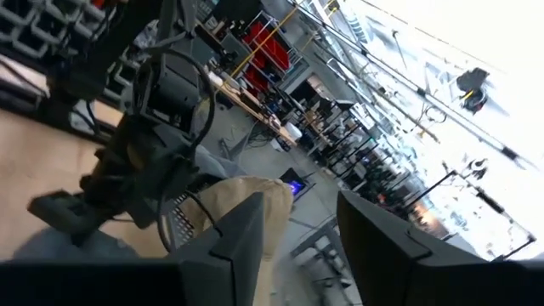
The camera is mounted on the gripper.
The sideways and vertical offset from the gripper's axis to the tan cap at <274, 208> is 0.3 inches left and 8.1 inches down.
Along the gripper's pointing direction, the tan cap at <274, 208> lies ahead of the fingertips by 12.8 inches.
